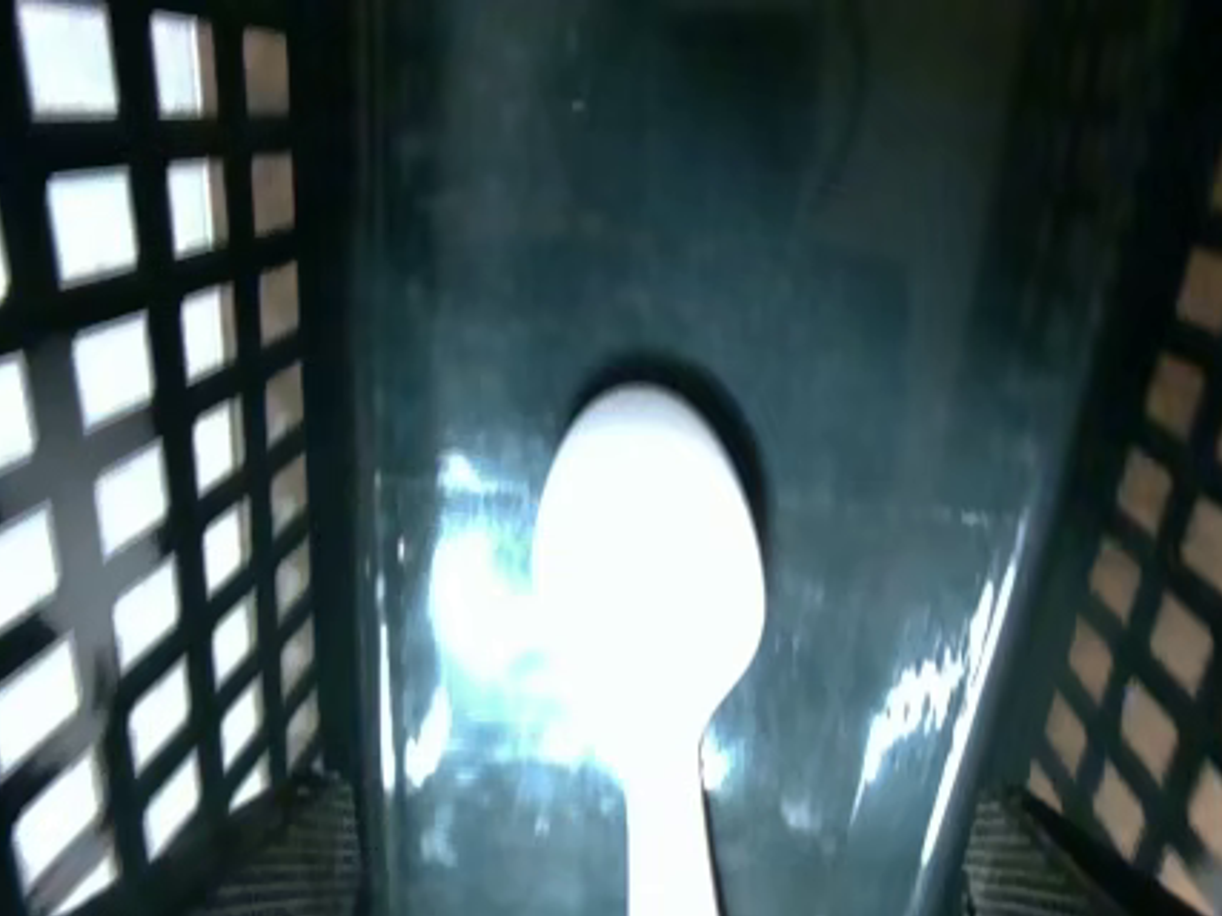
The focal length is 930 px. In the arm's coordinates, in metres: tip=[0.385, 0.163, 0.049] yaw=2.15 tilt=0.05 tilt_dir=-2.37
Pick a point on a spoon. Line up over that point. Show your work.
Spoon: pixel (648, 573)
Spot straight below the gripper: (658, 648)
Error right in the picture ≈ -0.002 m
Error up in the picture ≈ 0.012 m
Picture right, in the arm's axes = (cos(yaw), sin(yaw)) = (cos(2.15), sin(2.15)) = (-0.547, 0.837)
Picture up, in the arm's axes = (-sin(yaw), cos(yaw)) = (-0.837, -0.547)
Move = error right · picture right + error up · picture up = -0.002 · (-0.547, 0.837) + 0.012 · (-0.837, -0.547) = (-0.009, -0.008) m
Goal = tip + move = (0.385, 0.163) + (-0.009, -0.008) = (0.376, 0.155) m
Distance to move = √((-0.009)² + (-0.008)²) = 0.012 m
Lined up before moving (within 0.02 m)? 0.012 < 0.02, so yes
